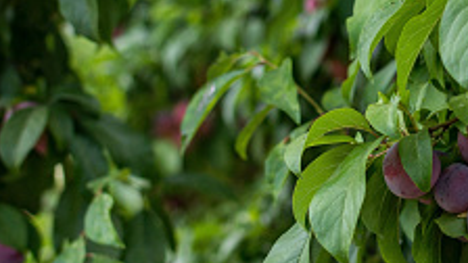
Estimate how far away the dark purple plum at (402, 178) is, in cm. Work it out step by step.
Edge pixels: (382, 170), (441, 170)
Actual size ≈ 4.9 cm
Size in the image = 441 - 382 = 59 px
Focal length ≈ 850 px
Depth = focal length * actual size / size in the image = 850 * 4.9 / 59 = 70.6 cm
